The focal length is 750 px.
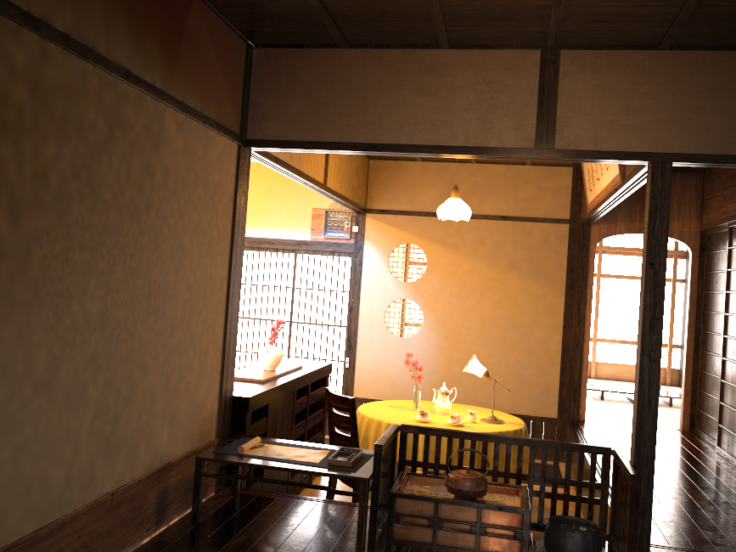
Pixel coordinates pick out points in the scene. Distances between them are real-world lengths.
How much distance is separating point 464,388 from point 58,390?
5.75 metres

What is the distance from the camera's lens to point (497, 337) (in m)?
7.94

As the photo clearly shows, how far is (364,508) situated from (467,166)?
5.09 metres

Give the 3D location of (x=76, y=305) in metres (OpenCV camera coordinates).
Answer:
(-1.09, 0.11, 2.78)

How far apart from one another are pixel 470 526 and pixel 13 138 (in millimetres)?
2519

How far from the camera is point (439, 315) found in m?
8.05

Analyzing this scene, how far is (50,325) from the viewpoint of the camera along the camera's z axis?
263 centimetres

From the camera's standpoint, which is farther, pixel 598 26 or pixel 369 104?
pixel 369 104

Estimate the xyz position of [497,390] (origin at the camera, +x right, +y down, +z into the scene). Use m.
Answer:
(1.35, 1.19, 7.93)

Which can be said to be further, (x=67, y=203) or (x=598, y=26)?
(x=598, y=26)

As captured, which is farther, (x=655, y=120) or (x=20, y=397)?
(x=655, y=120)

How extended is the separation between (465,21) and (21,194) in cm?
234

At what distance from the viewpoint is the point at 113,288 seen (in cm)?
304

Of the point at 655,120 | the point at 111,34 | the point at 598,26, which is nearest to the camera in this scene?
the point at 111,34

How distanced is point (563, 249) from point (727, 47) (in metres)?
4.03

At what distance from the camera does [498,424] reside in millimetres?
5766

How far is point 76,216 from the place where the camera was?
8.98 ft

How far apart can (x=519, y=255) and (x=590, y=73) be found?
3.98 m

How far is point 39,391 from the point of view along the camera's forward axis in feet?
8.51

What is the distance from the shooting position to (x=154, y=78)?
3.25 metres

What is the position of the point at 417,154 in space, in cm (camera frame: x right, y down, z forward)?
(28, -69, 425)

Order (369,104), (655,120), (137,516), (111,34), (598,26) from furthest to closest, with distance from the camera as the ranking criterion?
1. (369,104)
2. (655,120)
3. (598,26)
4. (137,516)
5. (111,34)

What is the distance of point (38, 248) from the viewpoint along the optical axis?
2.53 m
